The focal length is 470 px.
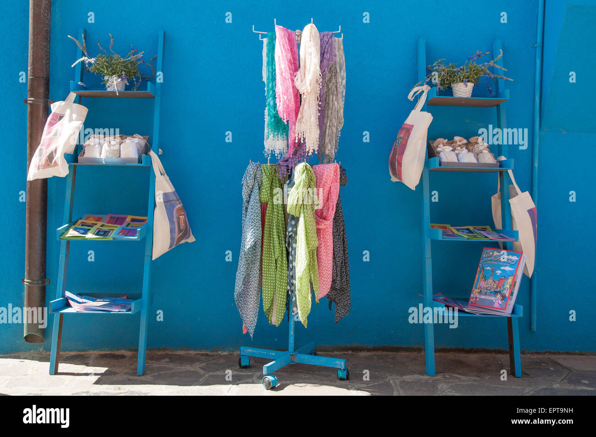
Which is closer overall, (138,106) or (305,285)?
(305,285)

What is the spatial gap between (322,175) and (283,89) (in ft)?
1.78

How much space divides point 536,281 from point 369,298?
1.21 m

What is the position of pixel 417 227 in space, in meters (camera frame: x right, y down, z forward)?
(0.86, 0.07, 3.40)

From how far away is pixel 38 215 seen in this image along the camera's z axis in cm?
321

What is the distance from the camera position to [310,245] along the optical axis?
2.71 m

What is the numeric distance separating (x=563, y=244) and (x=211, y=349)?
8.69 ft

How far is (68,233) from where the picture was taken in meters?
2.90

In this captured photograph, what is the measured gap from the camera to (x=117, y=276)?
3.32 meters

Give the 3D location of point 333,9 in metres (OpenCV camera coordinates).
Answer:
(0.25, -1.47, 3.32)

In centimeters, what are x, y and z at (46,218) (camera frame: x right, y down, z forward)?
(-174, 0, 326)

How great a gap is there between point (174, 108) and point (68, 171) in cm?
82

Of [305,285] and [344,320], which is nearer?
[305,285]

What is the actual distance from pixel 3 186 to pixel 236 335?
1.92 m

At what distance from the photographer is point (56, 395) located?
2586 millimetres

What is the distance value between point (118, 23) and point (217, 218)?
4.98 feet

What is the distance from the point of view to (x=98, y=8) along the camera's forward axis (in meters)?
3.28

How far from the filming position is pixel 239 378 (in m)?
2.87

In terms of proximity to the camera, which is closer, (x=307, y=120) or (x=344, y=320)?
(x=307, y=120)

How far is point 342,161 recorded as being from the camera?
3350 mm

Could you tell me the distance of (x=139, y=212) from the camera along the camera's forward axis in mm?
3299
